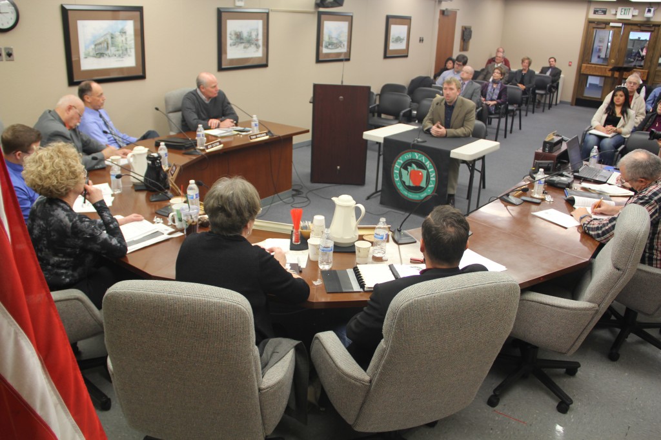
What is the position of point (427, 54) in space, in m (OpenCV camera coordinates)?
(1.84, -3.15, 9.87)

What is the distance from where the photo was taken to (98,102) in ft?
14.1

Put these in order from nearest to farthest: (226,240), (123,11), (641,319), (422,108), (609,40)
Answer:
(226,240) < (641,319) < (123,11) < (422,108) < (609,40)

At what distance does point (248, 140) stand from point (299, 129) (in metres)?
0.79

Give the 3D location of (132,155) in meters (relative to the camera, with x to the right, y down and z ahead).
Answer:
(-1.35, -0.44, 3.55)

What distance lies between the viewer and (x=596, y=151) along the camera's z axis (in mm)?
4512

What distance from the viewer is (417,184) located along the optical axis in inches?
192

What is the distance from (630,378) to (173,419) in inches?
95.7

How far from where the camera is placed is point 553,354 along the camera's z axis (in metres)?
3.01

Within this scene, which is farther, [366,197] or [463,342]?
[366,197]

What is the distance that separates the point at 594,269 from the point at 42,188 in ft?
8.78

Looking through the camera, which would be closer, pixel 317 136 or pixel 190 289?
pixel 190 289

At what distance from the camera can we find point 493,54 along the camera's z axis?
12.7 meters

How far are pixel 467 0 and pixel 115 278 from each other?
10.4m

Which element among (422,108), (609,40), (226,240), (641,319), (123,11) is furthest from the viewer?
(609,40)

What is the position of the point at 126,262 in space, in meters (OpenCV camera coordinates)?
(-0.96, 0.20, 2.45)

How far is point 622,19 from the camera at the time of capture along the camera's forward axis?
11.4m

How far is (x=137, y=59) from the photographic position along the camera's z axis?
509 cm

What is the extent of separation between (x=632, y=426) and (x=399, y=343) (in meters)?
1.59

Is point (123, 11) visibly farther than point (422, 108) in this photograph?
No

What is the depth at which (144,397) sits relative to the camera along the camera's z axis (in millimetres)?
1696

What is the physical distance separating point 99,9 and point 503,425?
4.64m

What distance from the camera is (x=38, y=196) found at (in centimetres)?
324
